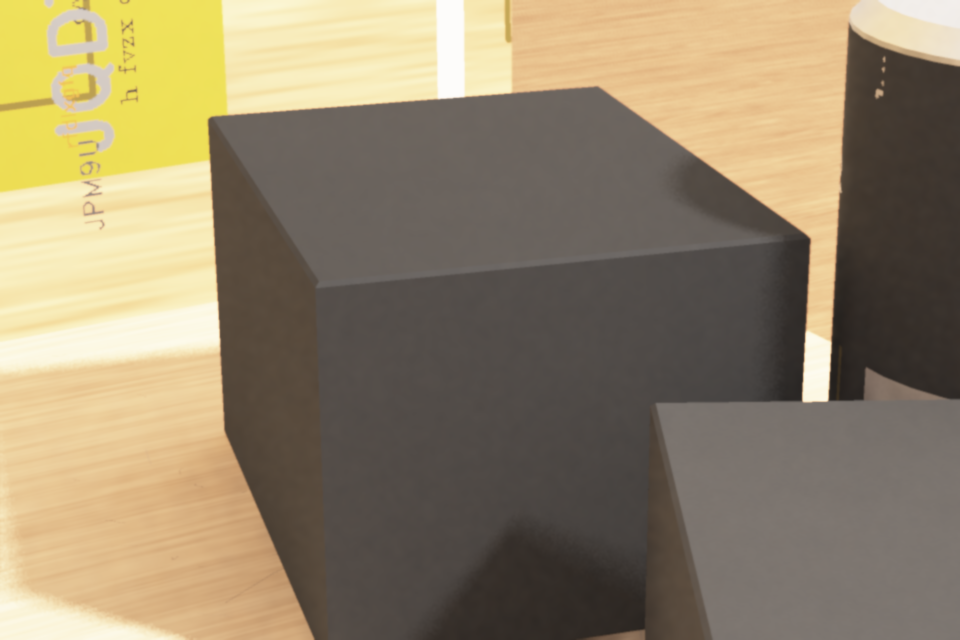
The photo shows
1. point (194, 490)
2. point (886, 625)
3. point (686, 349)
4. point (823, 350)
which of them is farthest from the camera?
point (823, 350)

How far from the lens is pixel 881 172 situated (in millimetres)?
349

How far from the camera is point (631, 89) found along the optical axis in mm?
3619

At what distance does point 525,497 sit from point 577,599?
23 millimetres

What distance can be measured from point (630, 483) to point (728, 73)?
11.215 feet

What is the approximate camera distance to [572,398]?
35.4 centimetres

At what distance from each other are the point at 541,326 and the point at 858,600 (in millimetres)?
91

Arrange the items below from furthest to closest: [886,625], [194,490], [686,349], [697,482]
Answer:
[194,490] → [686,349] → [697,482] → [886,625]

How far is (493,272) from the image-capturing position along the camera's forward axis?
1.122 ft

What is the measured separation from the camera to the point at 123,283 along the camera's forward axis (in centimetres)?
60.1

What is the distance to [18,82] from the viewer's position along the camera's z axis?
567 mm

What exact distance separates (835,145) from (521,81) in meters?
0.65

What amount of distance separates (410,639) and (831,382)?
0.295 ft

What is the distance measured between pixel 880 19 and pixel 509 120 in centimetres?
10.1

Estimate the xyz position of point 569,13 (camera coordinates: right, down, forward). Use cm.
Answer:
(18.1, -61.9, 420.8)

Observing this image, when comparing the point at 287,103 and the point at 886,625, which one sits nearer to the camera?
the point at 886,625

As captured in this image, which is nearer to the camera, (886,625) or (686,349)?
(886,625)

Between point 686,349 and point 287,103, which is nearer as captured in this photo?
point 686,349

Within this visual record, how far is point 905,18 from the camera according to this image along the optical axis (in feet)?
1.12

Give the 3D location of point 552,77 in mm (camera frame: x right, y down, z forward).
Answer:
(129, -431, 3704)

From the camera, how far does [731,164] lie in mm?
3178

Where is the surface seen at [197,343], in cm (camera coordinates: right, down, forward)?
(-6.9, 0.6, 51.1)

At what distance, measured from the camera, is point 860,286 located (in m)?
0.36
